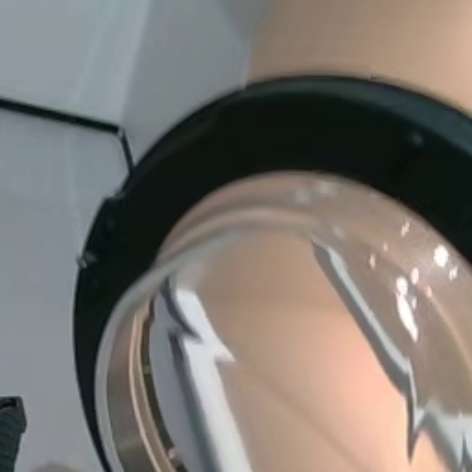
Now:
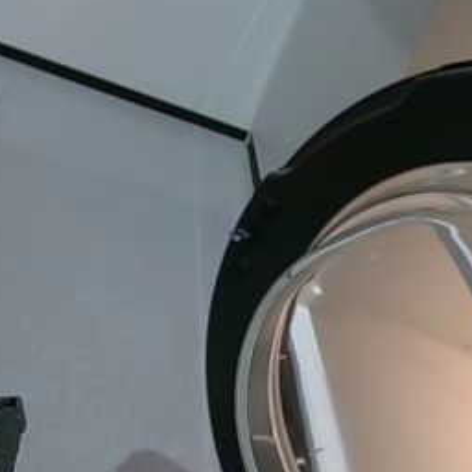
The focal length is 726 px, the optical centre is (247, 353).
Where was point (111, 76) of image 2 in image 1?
out of view
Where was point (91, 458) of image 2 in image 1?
out of view
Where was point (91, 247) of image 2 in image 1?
out of view
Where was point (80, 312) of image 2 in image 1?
out of view
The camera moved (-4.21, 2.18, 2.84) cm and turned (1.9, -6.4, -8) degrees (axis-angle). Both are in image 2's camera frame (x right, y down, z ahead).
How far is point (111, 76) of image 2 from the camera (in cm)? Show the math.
In image 1: out of view, so can't triangulate
Depth by eye ≈ 181.8 cm
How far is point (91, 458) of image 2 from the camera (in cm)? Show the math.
In image 1: out of view, so can't triangulate
Depth by eye ≈ 84.4 cm
